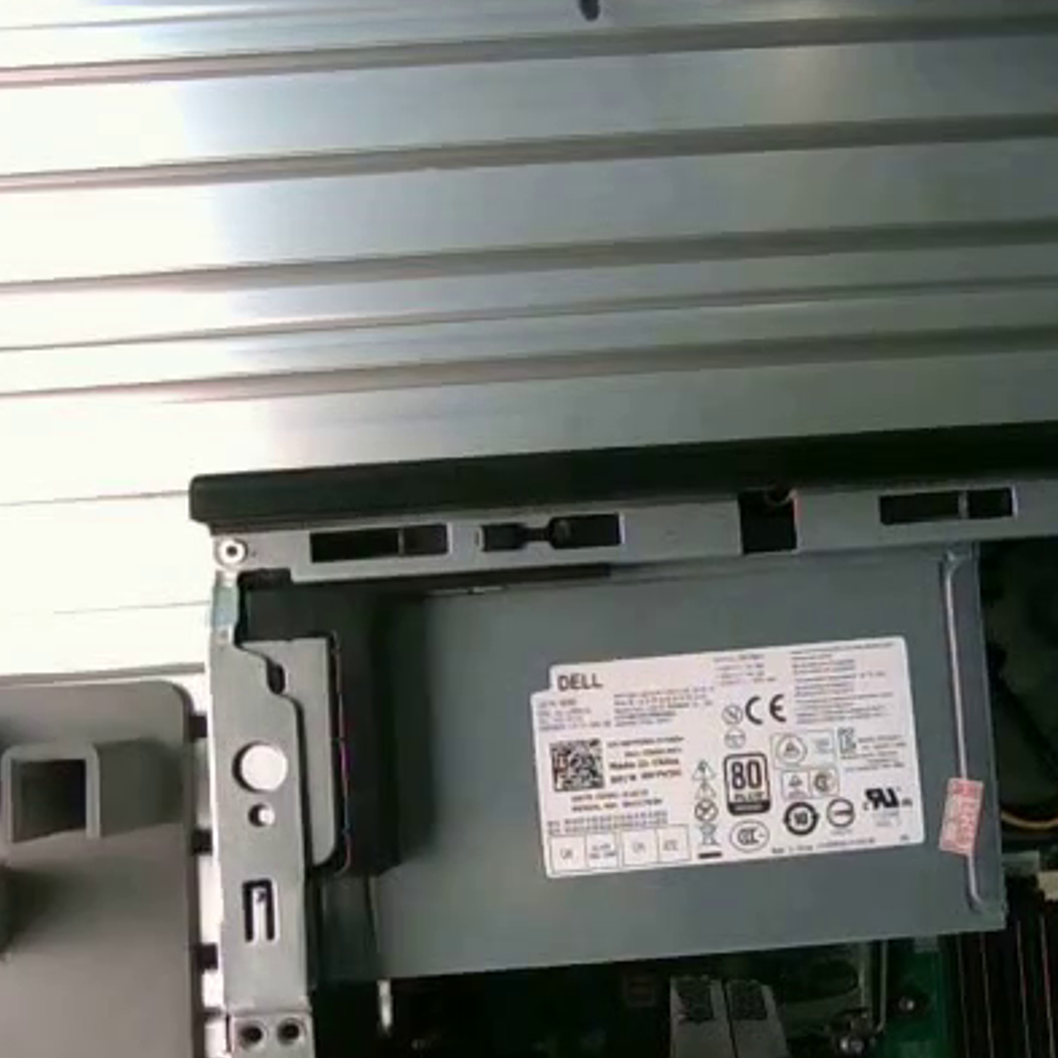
the grey holder at (98, 790)_width: 1.1 inches
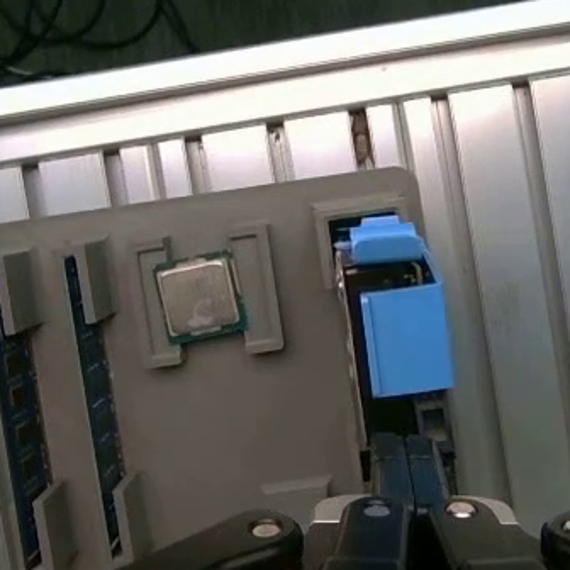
the square silver processor chip_width: 1.3 inches
